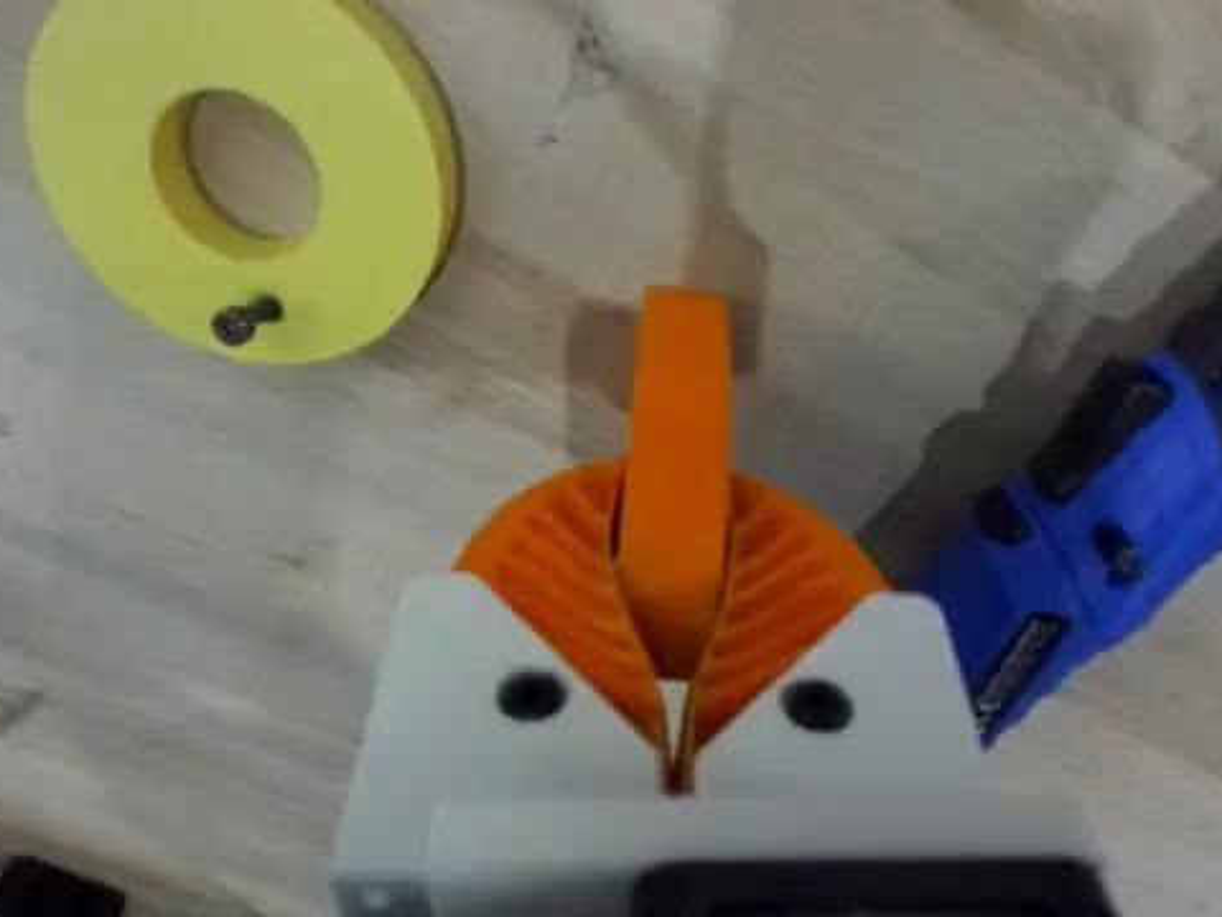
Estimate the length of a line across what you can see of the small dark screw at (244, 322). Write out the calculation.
Actual size ≈ 1.6 cm
Edge pixels: (216, 332), (283, 310)
Size in pixels = sqrt((283 - 216)^2 + (332 - 310)^2) = 71 px
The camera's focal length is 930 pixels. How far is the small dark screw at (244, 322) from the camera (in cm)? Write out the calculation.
Distance = focal length * actual size / size in pixels = 930 * 1.6 / 71 = 21.0 cm
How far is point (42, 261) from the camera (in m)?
0.229
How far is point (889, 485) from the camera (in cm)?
24.8
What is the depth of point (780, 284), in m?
0.221
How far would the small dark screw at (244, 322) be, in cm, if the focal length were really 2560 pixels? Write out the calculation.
Distance = focal length * actual size / size in pixels = 2560 * 1.6 / 71 = 57.7 cm
